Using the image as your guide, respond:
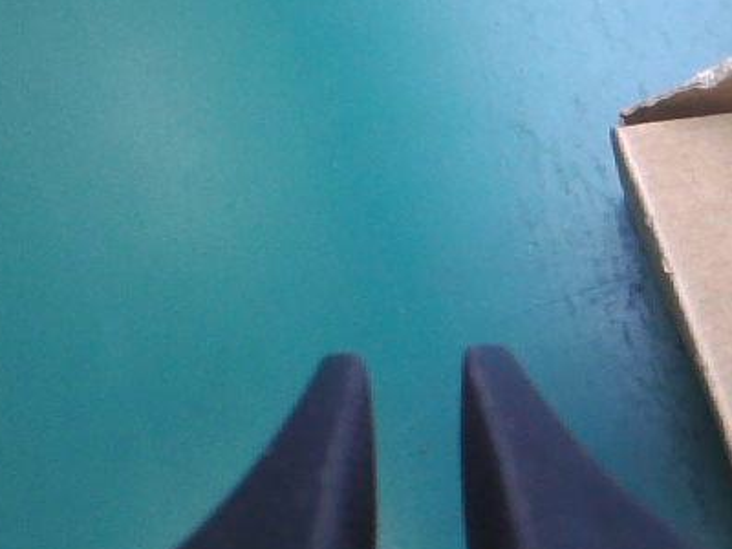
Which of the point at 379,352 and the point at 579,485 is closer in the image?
the point at 579,485

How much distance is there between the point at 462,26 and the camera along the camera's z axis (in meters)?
0.38

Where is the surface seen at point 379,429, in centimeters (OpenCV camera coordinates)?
(0.6, 6.2, 37.2)

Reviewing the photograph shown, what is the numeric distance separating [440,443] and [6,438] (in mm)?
193

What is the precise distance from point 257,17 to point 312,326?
142mm

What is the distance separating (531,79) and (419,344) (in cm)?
11.9

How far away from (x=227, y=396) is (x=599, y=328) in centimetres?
15.6

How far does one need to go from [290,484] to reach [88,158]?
0.36 m

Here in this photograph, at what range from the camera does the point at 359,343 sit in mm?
377

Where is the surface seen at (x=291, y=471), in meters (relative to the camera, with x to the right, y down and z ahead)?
(-0.007, 0.019, 0.090)

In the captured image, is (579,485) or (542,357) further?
(542,357)

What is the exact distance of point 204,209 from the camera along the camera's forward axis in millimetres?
402

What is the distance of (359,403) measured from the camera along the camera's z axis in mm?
103

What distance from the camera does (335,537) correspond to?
0.262 feet

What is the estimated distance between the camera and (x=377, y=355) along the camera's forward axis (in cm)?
37.4

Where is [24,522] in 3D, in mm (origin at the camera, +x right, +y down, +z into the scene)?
(-145, 104, 410)

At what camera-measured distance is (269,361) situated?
0.39 metres

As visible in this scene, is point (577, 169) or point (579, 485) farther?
point (577, 169)

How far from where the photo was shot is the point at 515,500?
0.272 ft

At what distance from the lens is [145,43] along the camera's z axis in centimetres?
41.8

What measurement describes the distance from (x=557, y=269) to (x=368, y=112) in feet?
0.34
